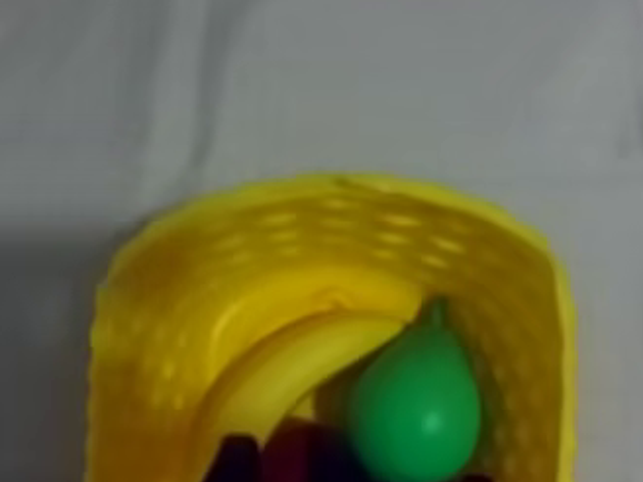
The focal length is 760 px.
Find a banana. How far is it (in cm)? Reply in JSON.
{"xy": [326, 341], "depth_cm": 34.7}
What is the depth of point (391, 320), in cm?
35.6
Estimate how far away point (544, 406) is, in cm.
28.8
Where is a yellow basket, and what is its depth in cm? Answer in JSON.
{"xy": [281, 247], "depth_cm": 33.6}
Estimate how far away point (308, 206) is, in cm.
30.0
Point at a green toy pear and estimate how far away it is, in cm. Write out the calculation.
Pixel: (412, 408)
Opposite edges: (350, 427), (474, 377)
Size in pixels = sqrt((474 - 350)^2 + (427 - 377)^2) = 134 px
True size ≈ 6.1 cm
Distance = focal length * true size / size in pixels = 760 * 6.1 / 134 = 34.6 cm
